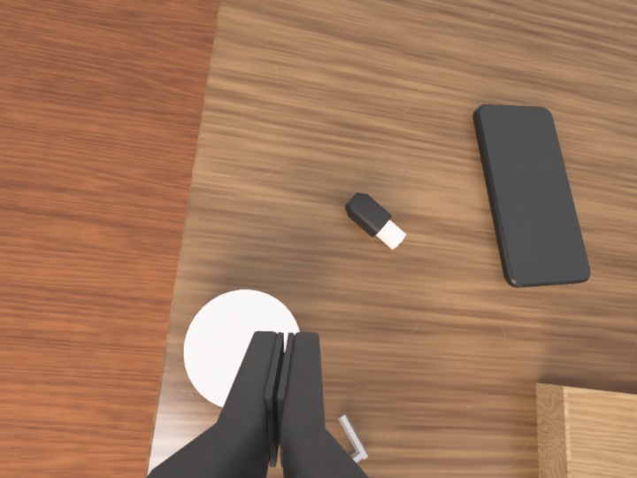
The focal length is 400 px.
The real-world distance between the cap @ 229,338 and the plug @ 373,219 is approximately 11.5 cm.
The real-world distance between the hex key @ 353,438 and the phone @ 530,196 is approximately 20.9 cm.
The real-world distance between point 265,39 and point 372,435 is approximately 27.6 cm.
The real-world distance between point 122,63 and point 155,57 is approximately 9.1 cm.
